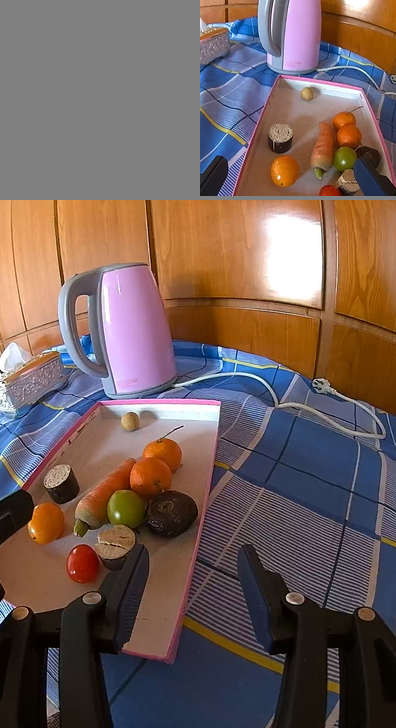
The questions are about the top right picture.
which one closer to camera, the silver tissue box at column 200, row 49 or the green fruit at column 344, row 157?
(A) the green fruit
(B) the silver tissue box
A
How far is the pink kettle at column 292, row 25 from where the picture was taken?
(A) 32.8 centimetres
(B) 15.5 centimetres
A
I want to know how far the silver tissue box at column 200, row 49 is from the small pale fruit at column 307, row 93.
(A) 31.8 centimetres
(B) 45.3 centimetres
A
